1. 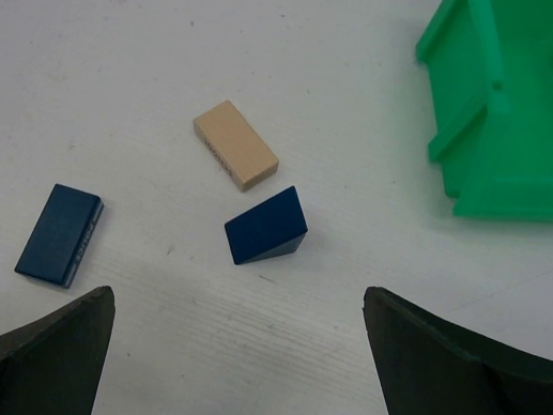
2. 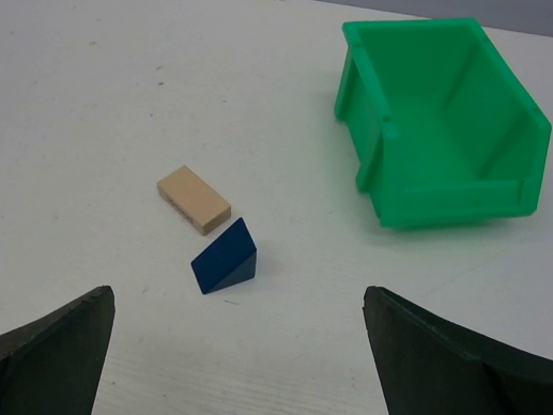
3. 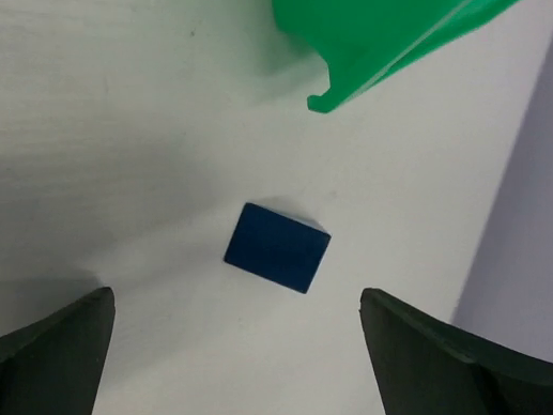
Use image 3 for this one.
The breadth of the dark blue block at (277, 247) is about 4.0 centimeters.
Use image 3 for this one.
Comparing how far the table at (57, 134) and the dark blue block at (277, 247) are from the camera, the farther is the dark blue block.
